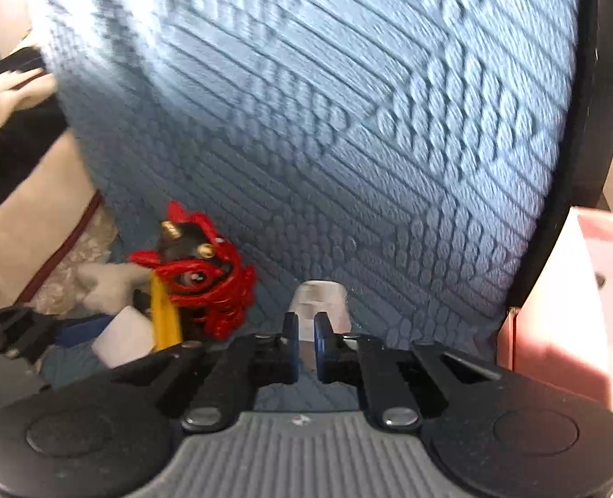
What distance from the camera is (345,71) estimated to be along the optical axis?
0.489 ft

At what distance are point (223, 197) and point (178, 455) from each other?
0.215m

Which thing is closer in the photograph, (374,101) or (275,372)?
(275,372)

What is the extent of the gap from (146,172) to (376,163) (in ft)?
0.616

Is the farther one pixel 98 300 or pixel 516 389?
pixel 98 300

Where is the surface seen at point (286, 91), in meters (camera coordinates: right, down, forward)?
(-0.011, -0.086, 0.169)

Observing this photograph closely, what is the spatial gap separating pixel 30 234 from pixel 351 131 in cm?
31.3

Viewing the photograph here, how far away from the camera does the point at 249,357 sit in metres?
0.084

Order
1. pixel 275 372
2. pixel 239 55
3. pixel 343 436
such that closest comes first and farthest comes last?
pixel 343 436, pixel 275 372, pixel 239 55

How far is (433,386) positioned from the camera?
6.8 cm

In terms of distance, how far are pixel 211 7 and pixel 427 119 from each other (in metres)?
0.132

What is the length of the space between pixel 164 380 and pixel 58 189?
0.315m

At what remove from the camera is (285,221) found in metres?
0.236

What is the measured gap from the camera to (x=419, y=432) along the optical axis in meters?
0.053

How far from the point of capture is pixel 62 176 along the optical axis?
0.901 feet

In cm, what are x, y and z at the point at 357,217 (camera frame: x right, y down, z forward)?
(3.2, -2.0, 21.0)

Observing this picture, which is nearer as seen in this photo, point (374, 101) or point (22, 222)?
point (374, 101)

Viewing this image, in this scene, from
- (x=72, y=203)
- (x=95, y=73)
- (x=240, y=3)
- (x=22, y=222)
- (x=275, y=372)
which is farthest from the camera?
(x=72, y=203)

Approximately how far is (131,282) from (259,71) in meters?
0.207

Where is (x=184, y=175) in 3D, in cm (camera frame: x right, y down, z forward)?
(-9.3, -5.6, 24.1)

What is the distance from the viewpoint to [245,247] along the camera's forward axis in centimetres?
27.0

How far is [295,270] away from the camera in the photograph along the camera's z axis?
26.1 cm

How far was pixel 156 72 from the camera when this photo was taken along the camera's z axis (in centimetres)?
18.4
